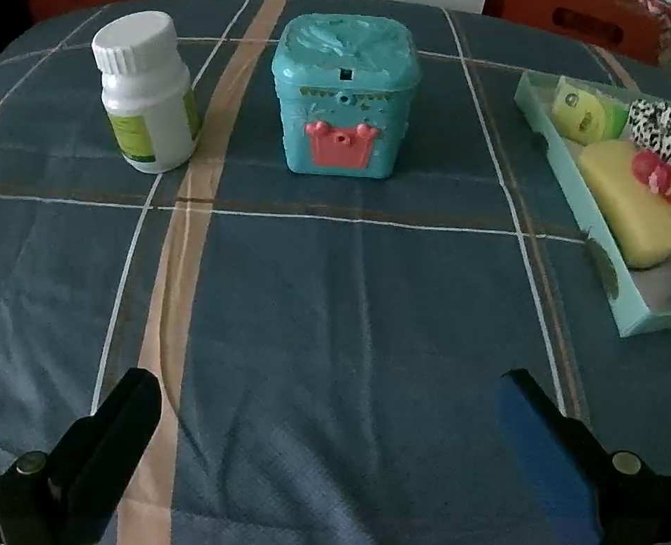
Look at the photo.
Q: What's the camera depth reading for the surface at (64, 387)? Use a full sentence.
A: Seen from the camera, the surface at (64, 387) lies at a depth of 18.7 centimetres.
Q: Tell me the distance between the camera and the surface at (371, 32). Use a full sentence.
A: The camera sees the surface at (371, 32) at a depth of 22.4 centimetres.
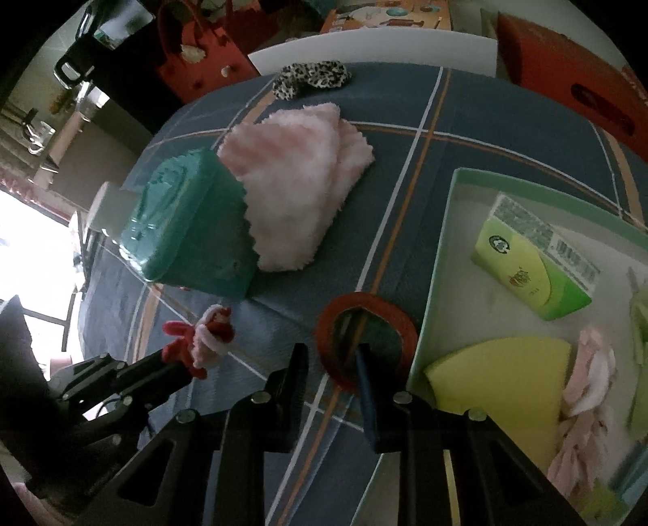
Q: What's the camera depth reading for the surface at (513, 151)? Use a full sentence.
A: Seen from the camera, the surface at (513, 151) lies at a depth of 13.5 centimetres.
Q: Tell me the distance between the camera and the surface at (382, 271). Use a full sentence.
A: The camera sees the surface at (382, 271) at a depth of 14.7 centimetres.
